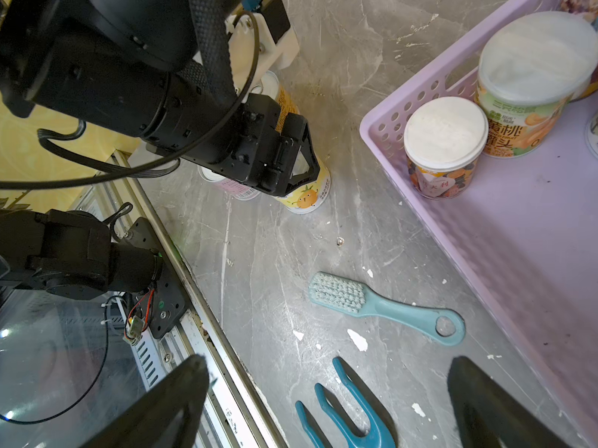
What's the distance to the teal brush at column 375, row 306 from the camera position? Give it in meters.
About 0.262 m from the camera.
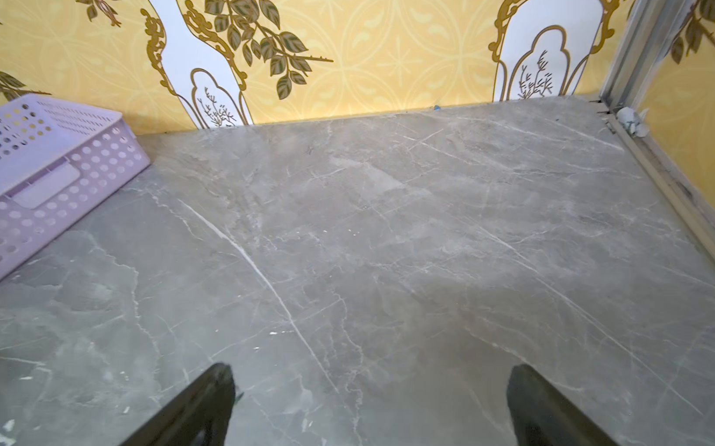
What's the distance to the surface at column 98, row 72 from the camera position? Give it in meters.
About 0.527 m from the camera.
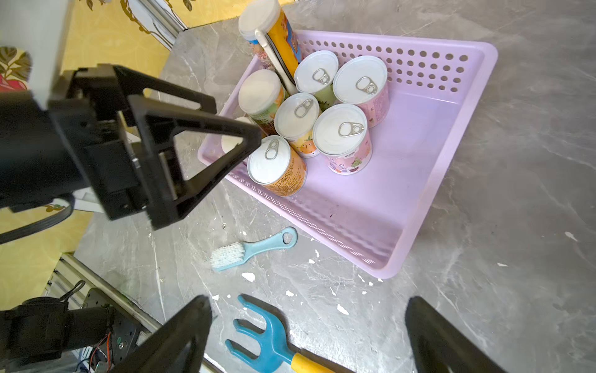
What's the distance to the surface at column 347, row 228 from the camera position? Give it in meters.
About 0.302 m from the camera.
